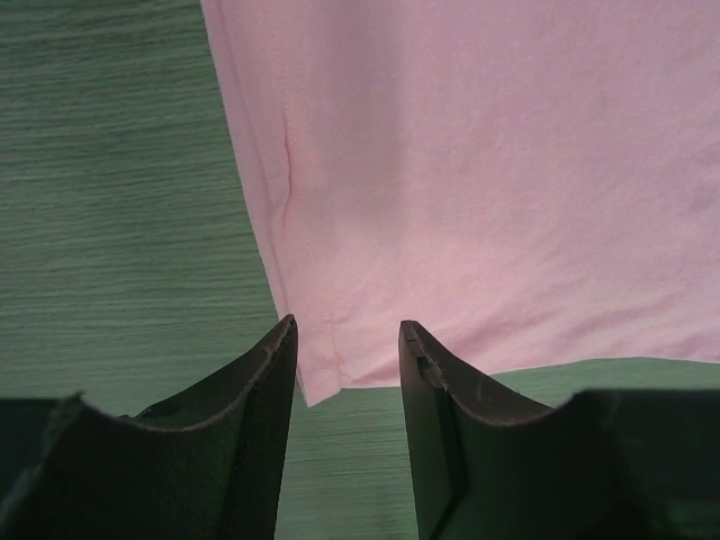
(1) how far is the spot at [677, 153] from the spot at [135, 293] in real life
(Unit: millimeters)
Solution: 246 millimeters
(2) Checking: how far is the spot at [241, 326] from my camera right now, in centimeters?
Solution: 22.5 centimeters
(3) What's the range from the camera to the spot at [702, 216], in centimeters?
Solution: 19.0 centimeters
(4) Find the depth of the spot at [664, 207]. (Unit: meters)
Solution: 0.188 meters
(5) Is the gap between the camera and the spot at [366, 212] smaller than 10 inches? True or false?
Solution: True
